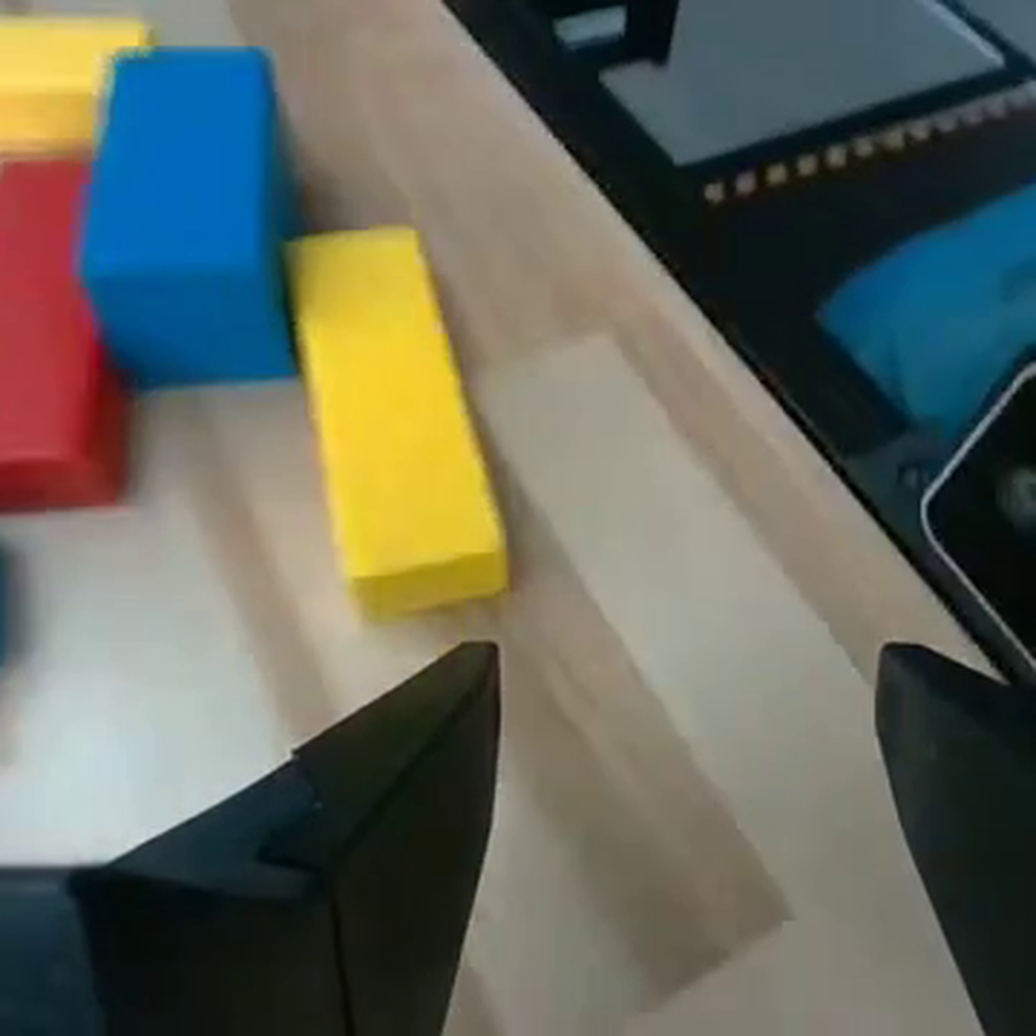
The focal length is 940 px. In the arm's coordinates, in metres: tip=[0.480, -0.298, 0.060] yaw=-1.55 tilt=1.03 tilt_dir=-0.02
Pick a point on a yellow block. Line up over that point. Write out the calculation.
Yellow block: pixel (392, 418)
Where the gripper would land: (658, 814)
Error right in the image ≈ -0.045 m
Error up in the image ≈ 0.057 m
Image right, in the arm's axes = (cos(yaw), sin(yaw)) = (cos(-1.55), sin(-1.55)) = (0.021, -1.000)
Image up, in the arm's axes = (-sin(yaw), cos(yaw)) = (1.000, 0.021)
Move = error right × image right + error up × image up = -0.045 × (0.021, -1.000) + 0.057 × (1.000, 0.021) = (0.056, 0.046) m
Goal = tip + move = (0.480, -0.298) + (0.056, 0.046) = (0.536, -0.252) m
Length of the move = √(0.056² + 0.046²) = 0.072 m
Lined up before the move (within 0.02 m)? 0.072 ≥ 0.02, so no
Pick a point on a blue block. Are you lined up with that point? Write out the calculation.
Blue block: pixel (194, 214)
Where the gripper would land: (658, 814)
Error right in the image ≈ -0.080 m
Error up in the image ≈ 0.085 m
Image right, in the arm's axes = (cos(yaw), sin(yaw)) = (cos(-1.55), sin(-1.55)) = (0.021, -1.000)
Image up, in the arm's axes = (-sin(yaw), cos(yaw)) = (1.000, 0.021)
Move = error right × image right + error up × image up = -0.080 × (0.021, -1.000) + 0.085 × (1.000, 0.021) = (0.083, 0.082) m
Goal = tip + move = (0.480, -0.298) + (0.083, 0.082) = (0.563, -0.216) m
Length of the move = √(0.083² + 0.082²) = 0.117 m
Lined up (within 0.02 m)? 0.117 ≥ 0.02, so no
